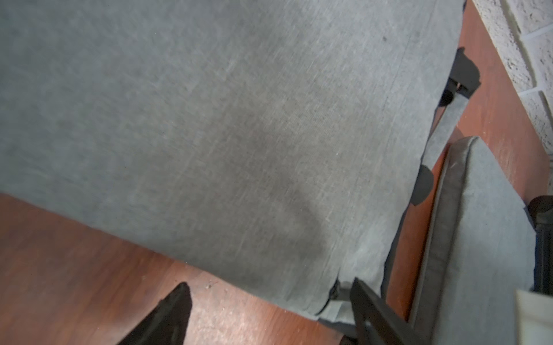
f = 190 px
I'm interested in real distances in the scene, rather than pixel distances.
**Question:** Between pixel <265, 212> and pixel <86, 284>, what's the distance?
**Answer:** Best guess: 9.8 cm.

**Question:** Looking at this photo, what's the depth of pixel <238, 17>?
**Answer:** 10.1 cm, roughly.

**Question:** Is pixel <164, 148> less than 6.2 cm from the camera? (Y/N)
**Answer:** N

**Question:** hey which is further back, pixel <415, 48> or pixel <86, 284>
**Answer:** That would be pixel <415, 48>.

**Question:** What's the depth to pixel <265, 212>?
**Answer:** Approximately 11.3 cm.

